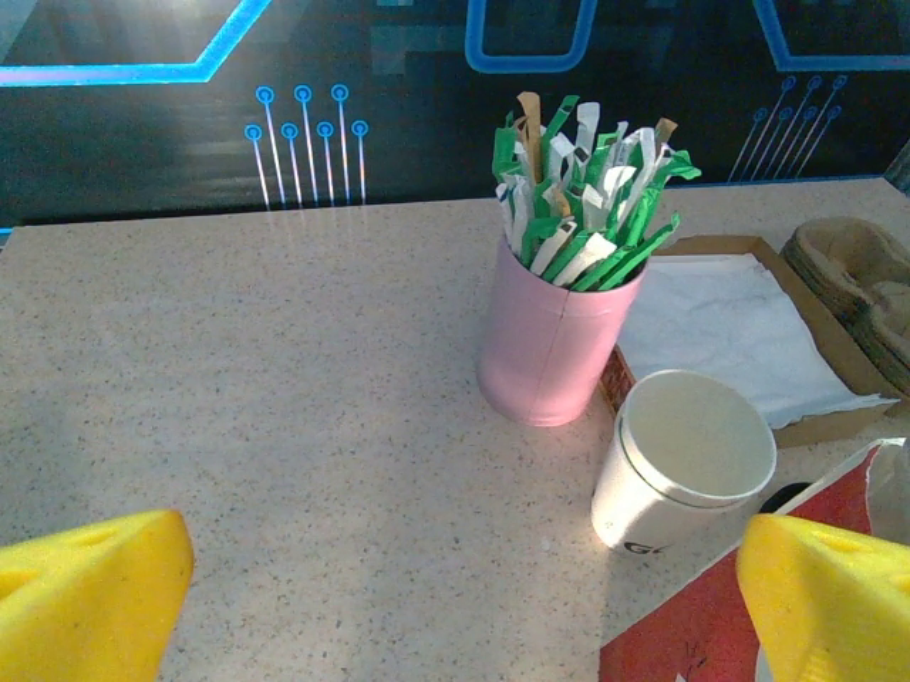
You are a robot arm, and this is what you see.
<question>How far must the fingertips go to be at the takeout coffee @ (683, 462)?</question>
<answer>33.7 cm</answer>
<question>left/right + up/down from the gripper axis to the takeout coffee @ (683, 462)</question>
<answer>right by 15.4 cm and down by 17.9 cm</answer>
